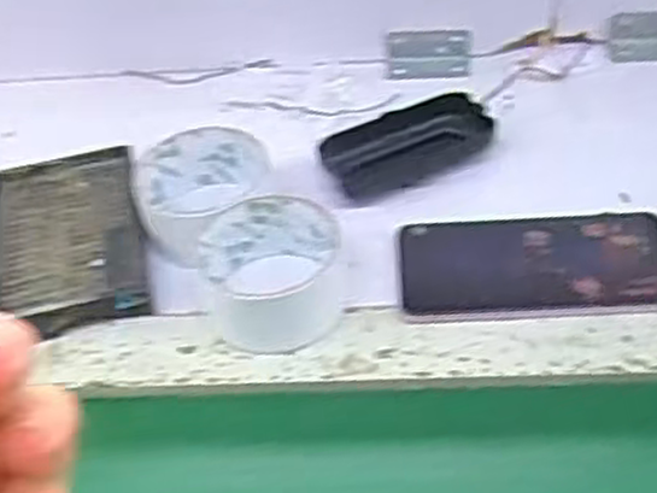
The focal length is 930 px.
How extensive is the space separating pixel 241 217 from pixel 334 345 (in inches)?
3.68

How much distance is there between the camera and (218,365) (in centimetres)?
50.1

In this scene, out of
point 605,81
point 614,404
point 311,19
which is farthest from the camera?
point 311,19

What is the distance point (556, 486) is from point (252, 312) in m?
0.233

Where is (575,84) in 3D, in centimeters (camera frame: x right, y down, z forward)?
(17.0, -11.1, 63.7)

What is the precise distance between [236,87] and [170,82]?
53mm

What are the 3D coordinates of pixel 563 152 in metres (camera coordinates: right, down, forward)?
(0.152, -0.061, 0.598)

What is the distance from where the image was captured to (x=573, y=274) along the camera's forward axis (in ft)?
1.680

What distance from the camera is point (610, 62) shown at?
2.122ft

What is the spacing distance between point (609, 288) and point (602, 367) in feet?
0.157

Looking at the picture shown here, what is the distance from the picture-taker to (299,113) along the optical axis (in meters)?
0.643

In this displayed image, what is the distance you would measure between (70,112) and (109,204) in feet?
0.419

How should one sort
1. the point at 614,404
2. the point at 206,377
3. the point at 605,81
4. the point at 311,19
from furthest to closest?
1. the point at 311,19
2. the point at 605,81
3. the point at 614,404
4. the point at 206,377

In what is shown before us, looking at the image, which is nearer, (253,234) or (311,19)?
(253,234)

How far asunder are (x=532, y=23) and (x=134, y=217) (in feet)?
1.011

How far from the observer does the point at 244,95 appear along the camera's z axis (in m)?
0.671

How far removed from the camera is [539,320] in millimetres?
498

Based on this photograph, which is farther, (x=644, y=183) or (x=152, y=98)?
(x=152, y=98)

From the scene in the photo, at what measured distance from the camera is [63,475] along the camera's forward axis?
0.192 meters

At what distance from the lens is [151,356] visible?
51.1 cm

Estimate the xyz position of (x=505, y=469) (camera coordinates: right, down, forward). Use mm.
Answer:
(116, 147, 608)

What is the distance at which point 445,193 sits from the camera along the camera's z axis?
575 mm

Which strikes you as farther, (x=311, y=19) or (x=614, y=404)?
(x=311, y=19)
